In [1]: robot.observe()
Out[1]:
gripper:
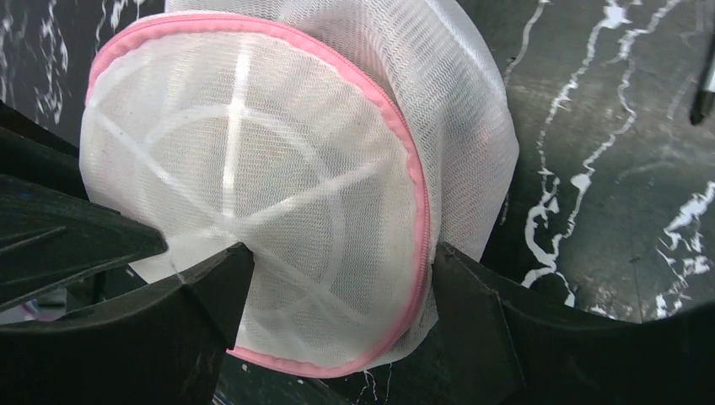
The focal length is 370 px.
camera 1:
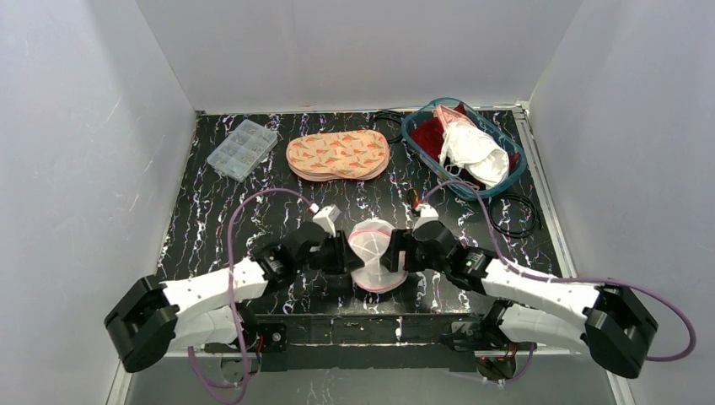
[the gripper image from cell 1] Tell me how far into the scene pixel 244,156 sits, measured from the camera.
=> Around 0.132m
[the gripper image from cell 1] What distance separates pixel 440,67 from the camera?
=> Around 0.129m
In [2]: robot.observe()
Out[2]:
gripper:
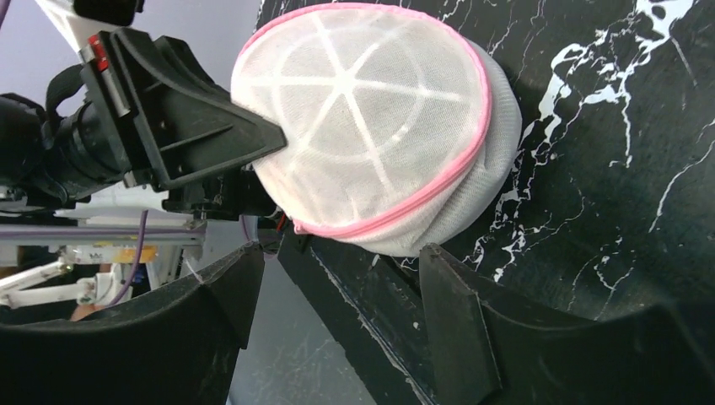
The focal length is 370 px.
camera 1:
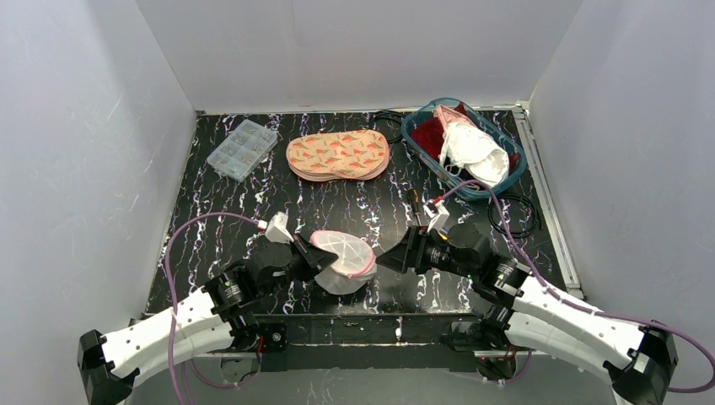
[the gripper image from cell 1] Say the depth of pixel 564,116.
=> Around 0.162m
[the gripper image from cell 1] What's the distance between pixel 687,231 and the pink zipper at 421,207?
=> Around 0.112m
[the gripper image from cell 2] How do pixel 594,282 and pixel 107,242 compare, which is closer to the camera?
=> Pixel 594,282
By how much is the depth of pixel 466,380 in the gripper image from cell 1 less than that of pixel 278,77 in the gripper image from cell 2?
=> 0.113m
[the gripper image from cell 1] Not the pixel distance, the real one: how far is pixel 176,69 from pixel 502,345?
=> Around 0.137m
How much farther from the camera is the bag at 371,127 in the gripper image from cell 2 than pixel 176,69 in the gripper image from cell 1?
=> 0.069m
